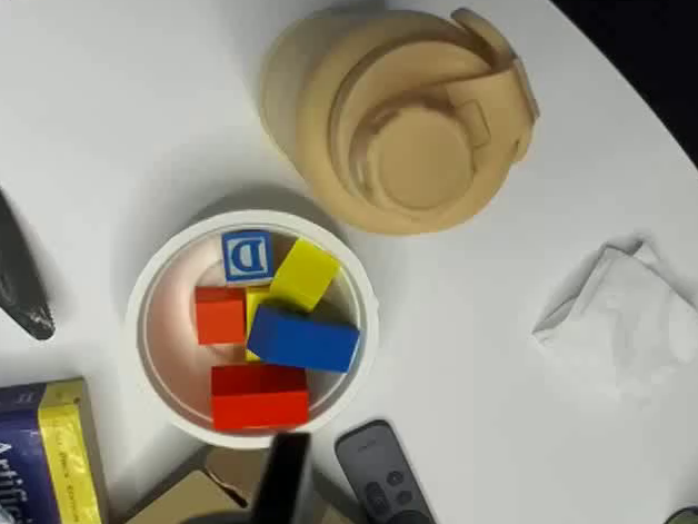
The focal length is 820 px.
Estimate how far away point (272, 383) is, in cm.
51.9
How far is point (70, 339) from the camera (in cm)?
54.6
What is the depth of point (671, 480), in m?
0.700
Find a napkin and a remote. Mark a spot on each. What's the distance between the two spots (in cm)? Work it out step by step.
Napkin: pixel (625, 319), depth ≈ 59.5 cm
Remote: pixel (389, 488), depth ≈ 63.2 cm
Gap across the image ≈ 21.4 cm
Depth gap = 63.2 - 59.5 = 3.7 cm
Total distance = √(gap across the image² + depth gap²) = √(21.4² + 3.7²) = 21.7 cm
